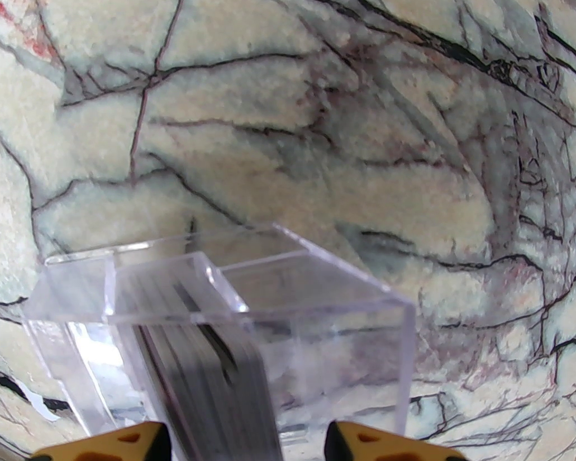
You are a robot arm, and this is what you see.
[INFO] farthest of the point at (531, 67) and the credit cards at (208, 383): The point at (531, 67)
